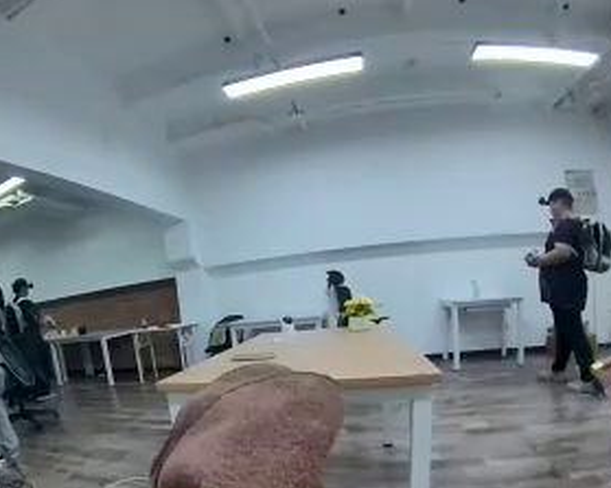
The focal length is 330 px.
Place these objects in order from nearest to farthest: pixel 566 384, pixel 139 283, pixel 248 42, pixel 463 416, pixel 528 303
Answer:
pixel 463 416
pixel 566 384
pixel 248 42
pixel 528 303
pixel 139 283

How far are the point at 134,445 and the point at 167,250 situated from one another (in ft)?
9.057

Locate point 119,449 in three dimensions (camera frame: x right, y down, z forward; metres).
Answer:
(-1.305, 1.393, 1.774)

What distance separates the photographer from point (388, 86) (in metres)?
3.743

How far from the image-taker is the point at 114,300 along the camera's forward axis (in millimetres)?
4483

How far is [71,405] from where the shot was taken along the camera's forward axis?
279.5 centimetres

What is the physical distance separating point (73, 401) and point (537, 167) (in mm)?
6253

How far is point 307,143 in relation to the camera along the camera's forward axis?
4222 mm

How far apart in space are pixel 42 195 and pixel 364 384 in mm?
4898

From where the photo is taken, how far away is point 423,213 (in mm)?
3949

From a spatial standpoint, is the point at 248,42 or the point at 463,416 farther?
the point at 248,42

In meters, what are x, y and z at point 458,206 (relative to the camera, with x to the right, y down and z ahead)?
(1.798, -0.488, 3.900)

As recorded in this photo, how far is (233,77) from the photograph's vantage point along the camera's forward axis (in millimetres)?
3267

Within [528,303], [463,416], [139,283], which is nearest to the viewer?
[463,416]

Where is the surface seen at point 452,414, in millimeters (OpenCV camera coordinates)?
(1106, 1172, 2109)

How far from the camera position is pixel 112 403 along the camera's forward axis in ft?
9.458

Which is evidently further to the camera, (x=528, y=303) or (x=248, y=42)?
(x=528, y=303)

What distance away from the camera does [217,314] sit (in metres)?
4.257

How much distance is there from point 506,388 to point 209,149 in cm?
435.3

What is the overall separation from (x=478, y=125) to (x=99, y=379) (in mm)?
6251

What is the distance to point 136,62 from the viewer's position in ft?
9.718

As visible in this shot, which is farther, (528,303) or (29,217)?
(29,217)

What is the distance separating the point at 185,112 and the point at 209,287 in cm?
221.2
